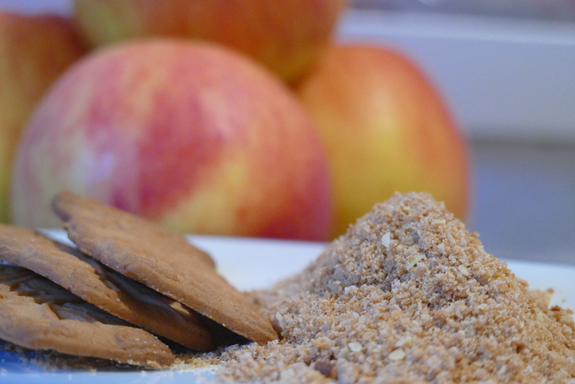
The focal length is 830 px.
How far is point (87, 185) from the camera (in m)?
0.202
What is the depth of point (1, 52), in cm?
23.3
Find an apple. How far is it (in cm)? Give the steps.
Position in the image: (177, 144)
Edge pixels: (30, 123), (327, 167)
Size in pixels = √((327 − 30)² + (167 − 123)²) = 300 px
Actual size ≈ 7.5 cm
Depth = focal length × actual size / size in pixels = 830 × 7.5 / 300 = 20.8 cm
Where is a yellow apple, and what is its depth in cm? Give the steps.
Position in the image: (384, 130)
Edge pixels: (325, 54), (460, 217)
Size in pixels = √((460 − 325)² + (217 − 54)²) = 212 px
Actual size ≈ 6.2 cm
Depth = focal length × actual size / size in pixels = 830 × 6.2 / 212 = 24.3 cm
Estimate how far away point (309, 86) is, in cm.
25.0
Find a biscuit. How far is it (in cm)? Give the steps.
Position in the image: (159, 264)
Edge pixels: (54, 198), (277, 337)
Size in pixels = √((277 − 54)² + (337 − 198)²) = 263 px
Actual size ≈ 4.8 cm
Depth = focal length × actual size / size in pixels = 830 × 4.8 / 263 = 15.1 cm
